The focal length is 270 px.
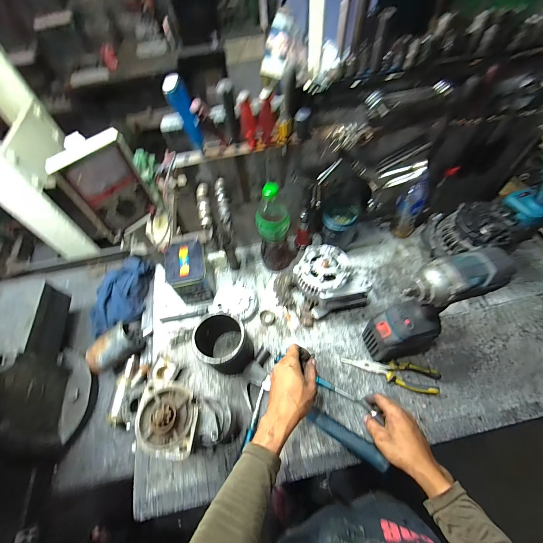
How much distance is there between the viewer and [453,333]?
0.646 metres

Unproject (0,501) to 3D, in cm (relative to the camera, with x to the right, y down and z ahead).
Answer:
(-47.6, 40.4, 47.2)

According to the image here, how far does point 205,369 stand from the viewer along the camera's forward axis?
2.101ft

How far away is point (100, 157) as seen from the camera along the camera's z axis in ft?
1.488

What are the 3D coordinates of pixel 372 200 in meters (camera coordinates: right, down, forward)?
(0.253, -0.177, 0.674)

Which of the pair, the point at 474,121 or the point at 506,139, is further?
the point at 506,139

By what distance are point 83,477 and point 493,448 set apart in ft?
5.815

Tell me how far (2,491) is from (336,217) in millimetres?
898

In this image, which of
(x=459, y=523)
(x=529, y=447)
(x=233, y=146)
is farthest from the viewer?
(x=529, y=447)

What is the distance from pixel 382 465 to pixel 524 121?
0.814 m

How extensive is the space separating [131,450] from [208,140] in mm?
669

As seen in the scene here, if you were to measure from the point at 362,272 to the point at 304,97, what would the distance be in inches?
18.01

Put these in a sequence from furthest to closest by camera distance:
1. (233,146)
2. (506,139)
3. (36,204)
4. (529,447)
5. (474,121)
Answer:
(529,447) → (36,204) → (506,139) → (474,121) → (233,146)

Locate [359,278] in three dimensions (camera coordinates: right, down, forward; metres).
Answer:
(0.204, 0.016, 0.621)

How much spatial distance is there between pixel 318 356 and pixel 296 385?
21.5cm

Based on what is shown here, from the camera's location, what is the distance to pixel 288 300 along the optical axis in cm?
68.0

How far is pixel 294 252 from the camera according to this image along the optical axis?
791 millimetres

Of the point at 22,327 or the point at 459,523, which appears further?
the point at 22,327

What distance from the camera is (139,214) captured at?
1.858 feet

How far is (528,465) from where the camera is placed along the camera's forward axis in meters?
1.269

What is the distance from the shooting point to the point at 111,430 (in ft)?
1.988

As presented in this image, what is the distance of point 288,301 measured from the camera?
679 mm

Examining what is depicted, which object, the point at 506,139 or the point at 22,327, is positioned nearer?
the point at 22,327
